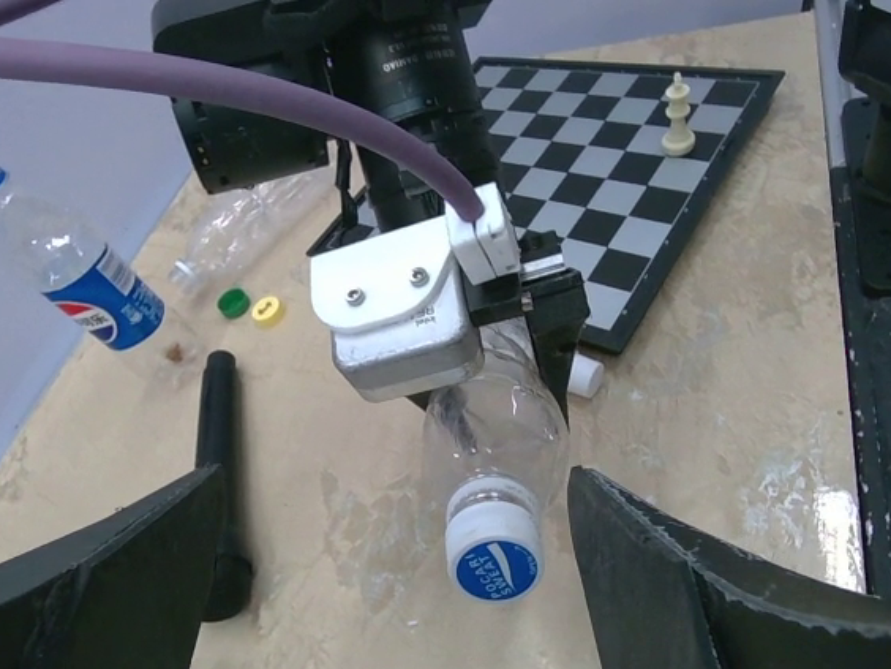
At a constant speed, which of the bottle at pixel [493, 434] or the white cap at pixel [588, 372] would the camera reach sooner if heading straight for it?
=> the bottle
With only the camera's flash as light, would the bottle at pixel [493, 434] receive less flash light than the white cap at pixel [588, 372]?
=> no
